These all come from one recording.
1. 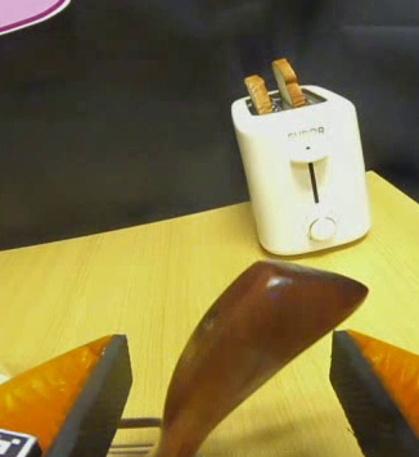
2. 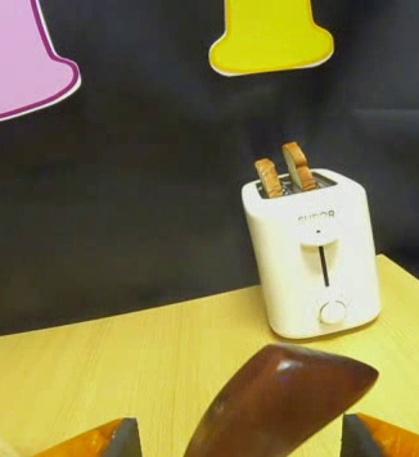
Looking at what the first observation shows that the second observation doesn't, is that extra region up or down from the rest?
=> Down
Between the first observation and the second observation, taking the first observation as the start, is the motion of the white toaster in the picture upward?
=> No
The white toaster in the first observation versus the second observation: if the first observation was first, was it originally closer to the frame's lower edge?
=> No
